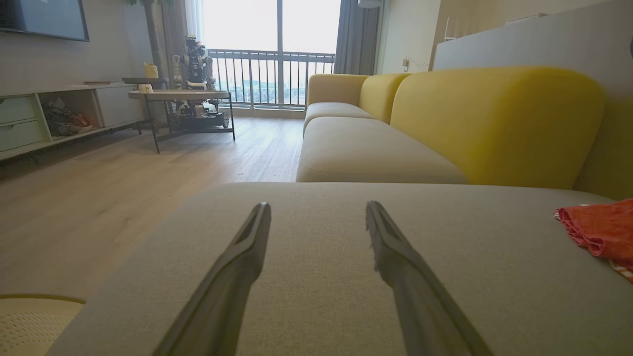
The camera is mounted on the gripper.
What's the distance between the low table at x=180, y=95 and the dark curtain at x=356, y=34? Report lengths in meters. About 2.70m apart.
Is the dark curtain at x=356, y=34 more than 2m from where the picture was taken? yes
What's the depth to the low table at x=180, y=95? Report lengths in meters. I'd estimate 1.89m.
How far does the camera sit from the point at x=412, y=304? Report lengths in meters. I'd estimate 0.06m.
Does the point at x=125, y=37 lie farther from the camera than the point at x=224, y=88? no
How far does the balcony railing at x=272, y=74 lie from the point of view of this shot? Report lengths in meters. It's 3.85m away.
